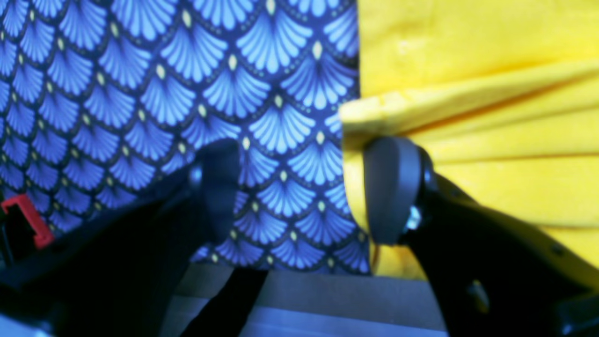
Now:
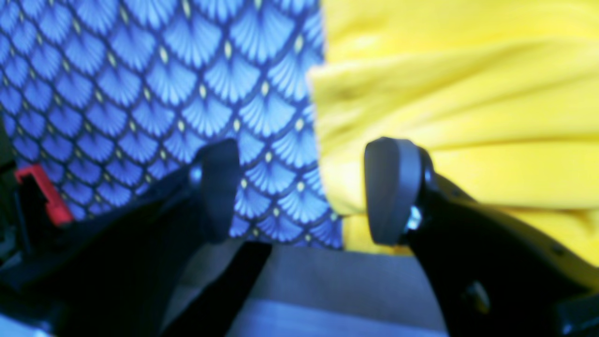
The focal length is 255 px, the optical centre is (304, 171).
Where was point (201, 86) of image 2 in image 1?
[201, 103]
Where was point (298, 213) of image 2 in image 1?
[319, 234]
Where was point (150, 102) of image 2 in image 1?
[145, 123]
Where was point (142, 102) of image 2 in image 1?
[136, 123]
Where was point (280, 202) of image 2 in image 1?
[298, 225]
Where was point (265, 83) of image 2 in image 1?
[277, 96]
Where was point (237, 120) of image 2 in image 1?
[246, 137]
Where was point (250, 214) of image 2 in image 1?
[263, 239]
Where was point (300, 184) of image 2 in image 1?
[321, 203]
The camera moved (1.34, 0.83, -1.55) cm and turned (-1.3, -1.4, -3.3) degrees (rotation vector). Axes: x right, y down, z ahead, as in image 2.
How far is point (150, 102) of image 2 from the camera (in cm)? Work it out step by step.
In image 1: (145, 123)
Lens distortion: small
Corrected for the turn = (145, 123) rotated by (1.3, 1.4, 3.3) degrees = (156, 109)
Parallax in y = 109 - 102 = 7 px, too small to triangulate
Depth: about 15.7 cm
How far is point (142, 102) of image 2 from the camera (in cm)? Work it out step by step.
In image 1: (136, 123)
Lens distortion: small
Corrected for the turn = (136, 123) rotated by (1.3, 1.4, 3.3) degrees = (147, 108)
Parallax in y = 108 - 102 = 6 px, too small to triangulate
Depth: about 15.8 cm
